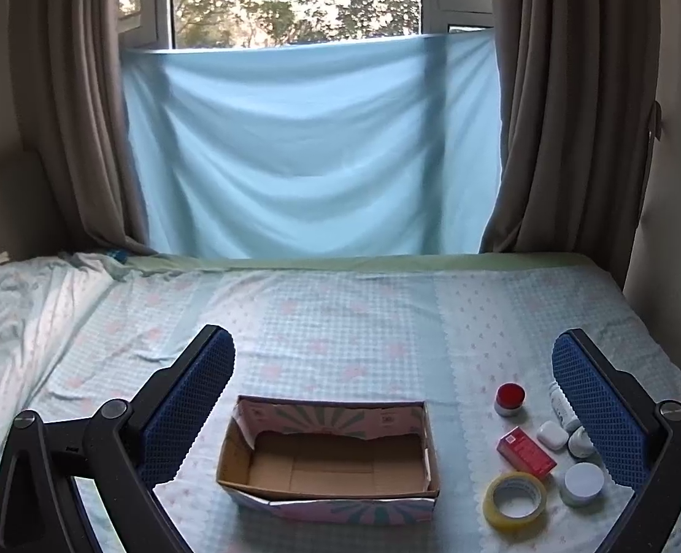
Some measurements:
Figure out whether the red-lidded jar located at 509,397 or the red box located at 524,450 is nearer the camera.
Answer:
red box
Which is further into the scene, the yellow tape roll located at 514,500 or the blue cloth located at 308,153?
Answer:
blue cloth
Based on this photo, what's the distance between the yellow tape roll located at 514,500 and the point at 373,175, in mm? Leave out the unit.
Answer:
996
